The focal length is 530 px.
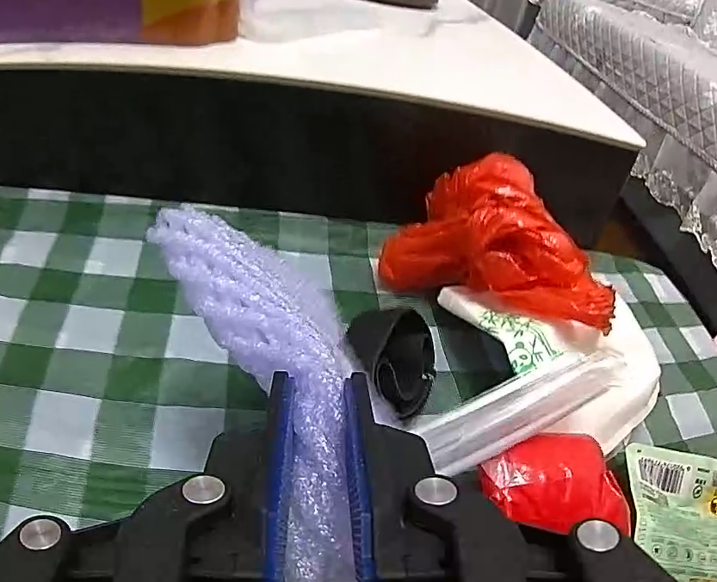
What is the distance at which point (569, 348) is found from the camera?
246mm

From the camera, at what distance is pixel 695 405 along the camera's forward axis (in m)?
0.287

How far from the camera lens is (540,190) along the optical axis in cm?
34.9

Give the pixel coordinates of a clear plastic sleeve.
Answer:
[528, 401]

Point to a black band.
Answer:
(395,354)

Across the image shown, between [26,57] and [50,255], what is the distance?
0.128 m

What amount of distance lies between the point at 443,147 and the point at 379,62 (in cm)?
7.7

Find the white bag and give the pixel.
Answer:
(623, 375)

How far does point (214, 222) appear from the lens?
174 mm

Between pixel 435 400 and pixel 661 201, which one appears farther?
pixel 661 201

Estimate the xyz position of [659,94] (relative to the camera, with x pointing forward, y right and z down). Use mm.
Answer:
(940, 650, -403)

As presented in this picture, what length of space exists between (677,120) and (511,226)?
89.8cm

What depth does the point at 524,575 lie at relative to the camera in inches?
2.48

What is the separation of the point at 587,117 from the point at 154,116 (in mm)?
297

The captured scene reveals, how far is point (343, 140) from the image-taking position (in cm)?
31.3

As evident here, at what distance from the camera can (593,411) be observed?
23.6cm

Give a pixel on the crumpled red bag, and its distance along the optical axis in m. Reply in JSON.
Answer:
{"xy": [494, 238], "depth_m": 0.265}

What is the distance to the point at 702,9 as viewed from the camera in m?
1.434

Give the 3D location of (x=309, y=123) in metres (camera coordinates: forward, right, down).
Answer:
(0.303, -0.029, -0.099)

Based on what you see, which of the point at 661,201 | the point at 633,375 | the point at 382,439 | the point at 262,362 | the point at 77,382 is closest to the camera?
the point at 382,439

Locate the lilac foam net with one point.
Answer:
(253,298)

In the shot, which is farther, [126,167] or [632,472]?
[126,167]

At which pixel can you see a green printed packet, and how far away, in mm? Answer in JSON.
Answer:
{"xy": [696, 522], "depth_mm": 211}
